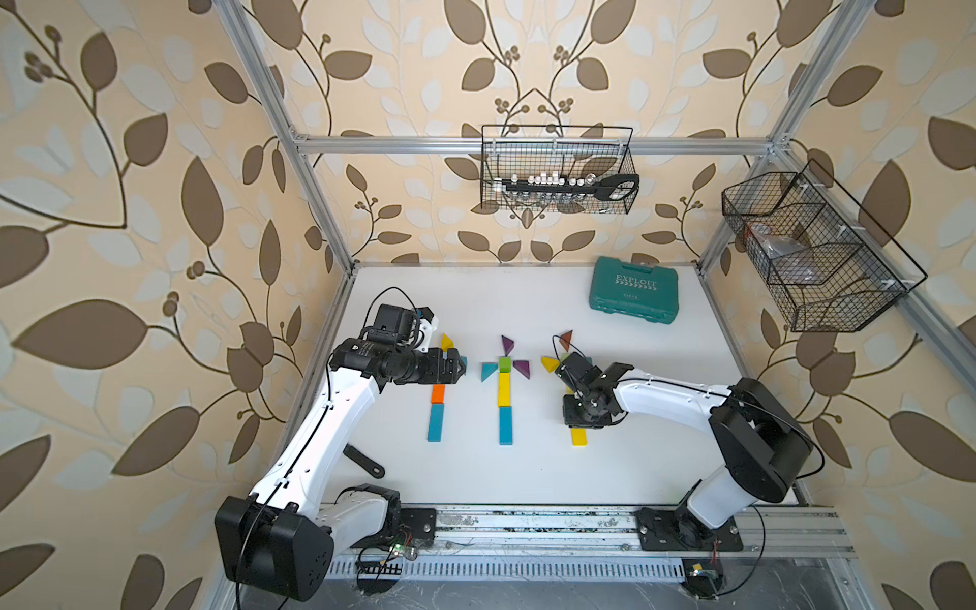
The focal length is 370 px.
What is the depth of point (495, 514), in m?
0.783
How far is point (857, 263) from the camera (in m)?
0.692
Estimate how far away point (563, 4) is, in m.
0.735
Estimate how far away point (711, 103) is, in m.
0.864
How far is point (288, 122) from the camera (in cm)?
90.3
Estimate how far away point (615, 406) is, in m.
0.644
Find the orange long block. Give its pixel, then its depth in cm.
(438, 392), 94.9 cm
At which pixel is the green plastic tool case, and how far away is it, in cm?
(616, 287), 110.9 cm
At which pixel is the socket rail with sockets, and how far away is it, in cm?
(614, 186), 83.7 cm
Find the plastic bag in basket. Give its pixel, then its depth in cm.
(794, 261), 71.3 cm
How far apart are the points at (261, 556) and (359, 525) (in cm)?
17.1
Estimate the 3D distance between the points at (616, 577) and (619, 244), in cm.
87.2
